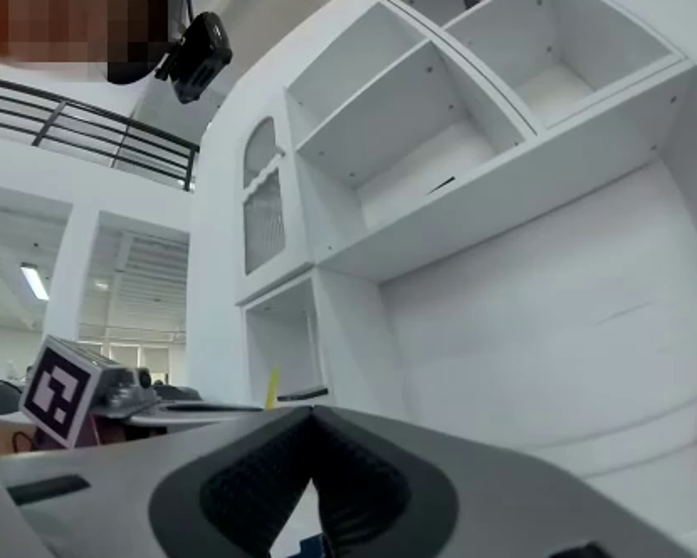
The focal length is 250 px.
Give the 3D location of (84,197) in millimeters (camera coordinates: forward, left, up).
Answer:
(1168, 1811, 575)

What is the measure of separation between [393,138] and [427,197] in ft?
1.098

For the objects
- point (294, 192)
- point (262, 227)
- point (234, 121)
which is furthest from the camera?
point (234, 121)

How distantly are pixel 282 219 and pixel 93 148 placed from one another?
8.400 ft

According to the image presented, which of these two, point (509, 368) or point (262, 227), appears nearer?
point (509, 368)

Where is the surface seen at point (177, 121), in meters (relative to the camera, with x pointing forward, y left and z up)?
(2.489, 2.141, 2.038)

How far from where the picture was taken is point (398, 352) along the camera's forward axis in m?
0.567

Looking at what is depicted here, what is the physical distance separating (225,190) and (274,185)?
106.2 centimetres

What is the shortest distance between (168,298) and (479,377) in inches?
144.33

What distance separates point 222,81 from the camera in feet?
7.904

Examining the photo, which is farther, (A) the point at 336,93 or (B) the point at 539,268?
(A) the point at 336,93

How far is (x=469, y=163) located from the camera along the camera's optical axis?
524 millimetres

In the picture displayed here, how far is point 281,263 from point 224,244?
0.959 meters

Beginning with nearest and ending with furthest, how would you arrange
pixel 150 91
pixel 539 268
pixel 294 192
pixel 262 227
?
pixel 539 268 < pixel 294 192 < pixel 262 227 < pixel 150 91

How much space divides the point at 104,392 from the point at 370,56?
2.977 feet

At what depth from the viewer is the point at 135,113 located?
2088 mm

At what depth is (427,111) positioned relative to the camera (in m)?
0.511

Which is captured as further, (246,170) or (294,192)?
(246,170)

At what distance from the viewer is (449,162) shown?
55.7 centimetres

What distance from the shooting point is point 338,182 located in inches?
25.82

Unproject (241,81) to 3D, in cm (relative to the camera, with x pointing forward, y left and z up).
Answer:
(182.8, 93.2, 181.4)

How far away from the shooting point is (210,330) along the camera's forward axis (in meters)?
1.240

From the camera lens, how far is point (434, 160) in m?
0.581
